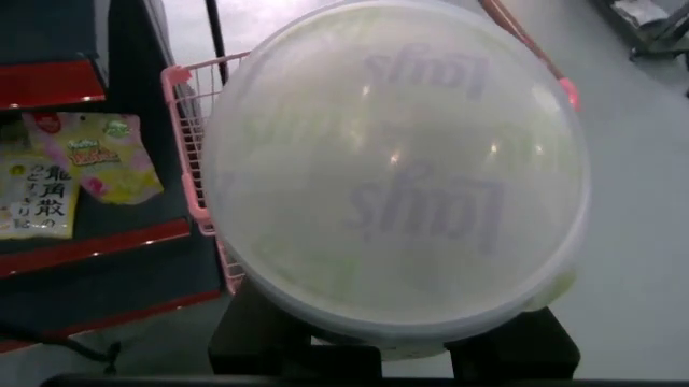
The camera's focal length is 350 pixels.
how far away is pixel (120, 340) from the camera in this shot
Tell me briefly.

Maybe 105.4 cm.

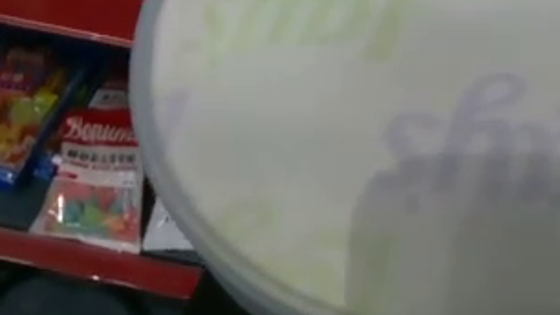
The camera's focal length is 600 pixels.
how far away is pixel (154, 264) from the camera in this shot
Tell me briefly.

Maybe 70.8 cm.

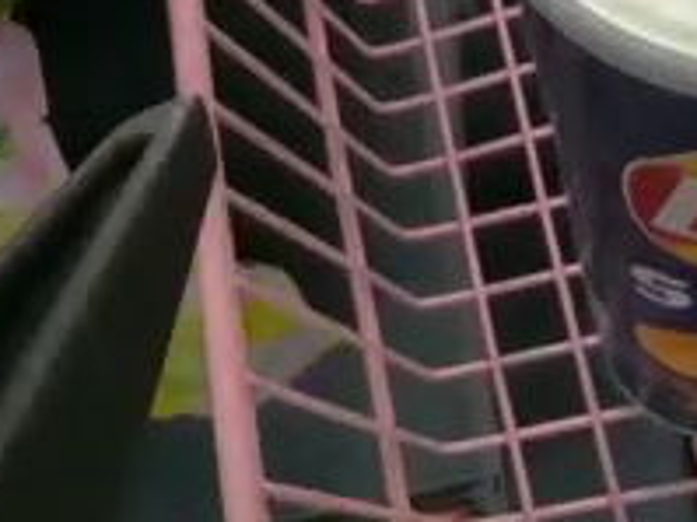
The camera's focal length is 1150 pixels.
how far away is pixel (110, 425) from the camera in this shot
Tell me briefly.

Maybe 10.6 cm.

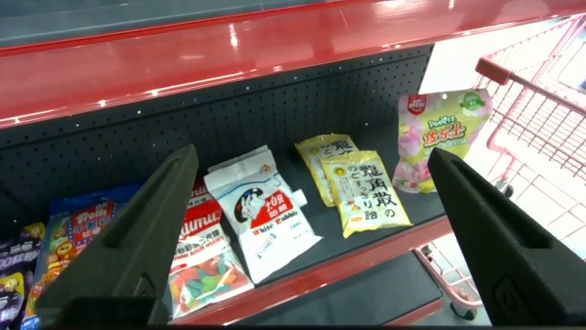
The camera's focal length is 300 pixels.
how far away is the snack bags at (261, 220) from the camera in this shot
Tell me briefly.

Maybe 52.3 cm.

